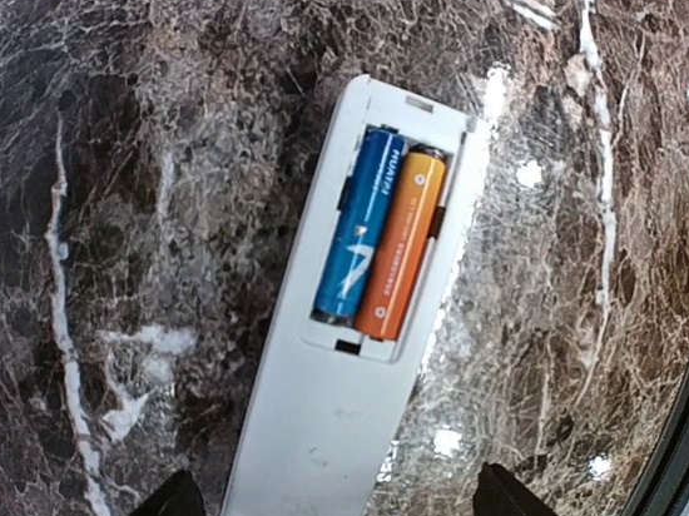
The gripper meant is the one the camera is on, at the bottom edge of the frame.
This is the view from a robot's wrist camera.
The blue battery located at x=372, y=182 lies ahead of the gripper tips, along the gripper axis, by 3 centimetres.
Relative to the end effector, the orange battery located at x=400, y=251 falls on the right.
For pointing at the blue battery located at x=372, y=182, the required shift in the wrist image is up.
In the tool frame, the up-or-down offset from the tool line to the orange battery located at x=400, y=251 is 5 centimetres up.
